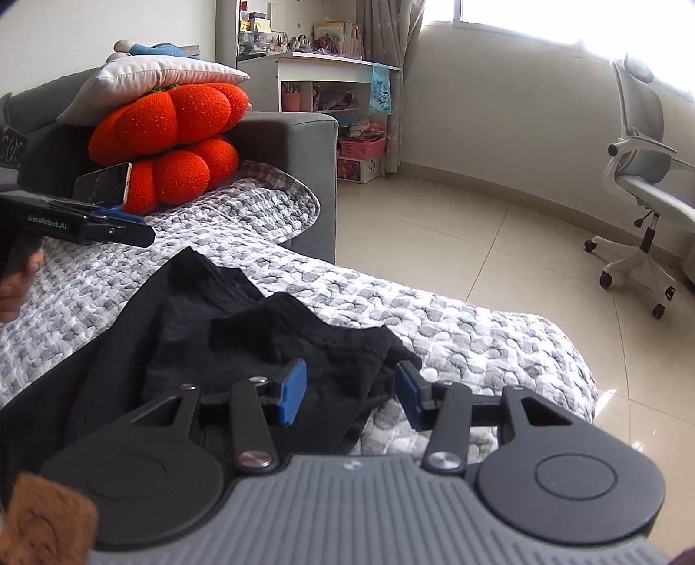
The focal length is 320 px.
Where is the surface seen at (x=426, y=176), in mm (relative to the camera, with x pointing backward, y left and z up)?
(-2021, -514, 746)

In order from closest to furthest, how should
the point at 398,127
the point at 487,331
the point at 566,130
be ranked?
the point at 487,331 → the point at 566,130 → the point at 398,127

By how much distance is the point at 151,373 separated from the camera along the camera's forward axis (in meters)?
0.19

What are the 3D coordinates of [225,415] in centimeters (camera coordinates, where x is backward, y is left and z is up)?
(-8.2, 3.5, -3.6)

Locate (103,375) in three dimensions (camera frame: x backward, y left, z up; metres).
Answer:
(-0.207, 0.208, -0.073)

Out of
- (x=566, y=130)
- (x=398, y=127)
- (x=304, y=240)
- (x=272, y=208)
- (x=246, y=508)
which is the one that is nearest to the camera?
(x=246, y=508)

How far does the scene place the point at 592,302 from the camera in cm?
98.3

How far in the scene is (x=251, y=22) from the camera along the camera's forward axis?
100.9cm

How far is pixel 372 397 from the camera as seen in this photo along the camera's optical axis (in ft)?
0.66

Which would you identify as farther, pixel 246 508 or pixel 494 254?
pixel 494 254

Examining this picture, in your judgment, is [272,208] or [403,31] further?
[403,31]

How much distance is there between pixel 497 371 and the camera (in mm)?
235

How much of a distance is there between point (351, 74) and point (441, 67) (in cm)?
67.8

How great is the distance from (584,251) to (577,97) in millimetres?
900

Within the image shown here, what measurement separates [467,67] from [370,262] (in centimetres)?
142.4

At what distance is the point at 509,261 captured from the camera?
1.20 meters

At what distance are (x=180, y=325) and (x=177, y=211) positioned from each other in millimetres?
387

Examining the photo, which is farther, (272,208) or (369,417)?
(272,208)

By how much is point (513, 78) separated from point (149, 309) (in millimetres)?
2028

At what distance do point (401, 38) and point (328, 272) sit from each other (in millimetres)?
1897

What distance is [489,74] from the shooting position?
1459 millimetres

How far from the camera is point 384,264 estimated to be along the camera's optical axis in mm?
1156

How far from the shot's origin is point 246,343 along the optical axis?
23.3 cm
